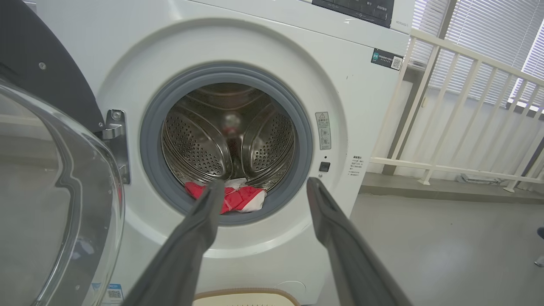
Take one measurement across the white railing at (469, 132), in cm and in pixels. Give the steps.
True size ≈ 91.0 cm
Edge pixels: (456, 173), (493, 59)
Apparent size = √((493 − 456)² + (173 − 59)²) = 120 px
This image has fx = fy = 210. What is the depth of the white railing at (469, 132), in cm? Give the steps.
Distance from the camera = focal length × true size ÷ apparent size = 210 × 91.0 ÷ 120 = 159.2 cm
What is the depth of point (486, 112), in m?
1.579
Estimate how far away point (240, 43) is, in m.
0.345
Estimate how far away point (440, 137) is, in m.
1.625
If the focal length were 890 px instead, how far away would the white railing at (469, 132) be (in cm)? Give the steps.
Distance from the camera = focal length × true size ÷ apparent size = 890 × 91.0 ÷ 120 = 674.9 cm
